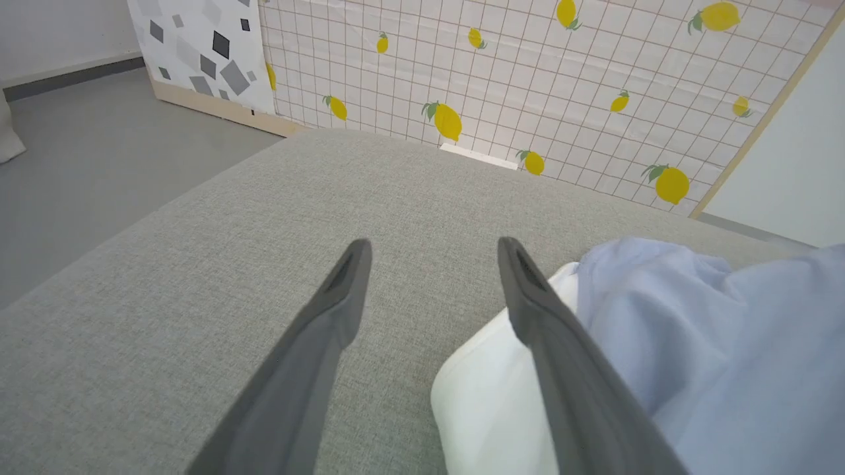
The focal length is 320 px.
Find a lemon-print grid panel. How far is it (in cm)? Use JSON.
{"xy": [562, 78], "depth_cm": 74.7}
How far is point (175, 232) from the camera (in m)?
0.244
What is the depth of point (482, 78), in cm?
80.2
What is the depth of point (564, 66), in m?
0.731
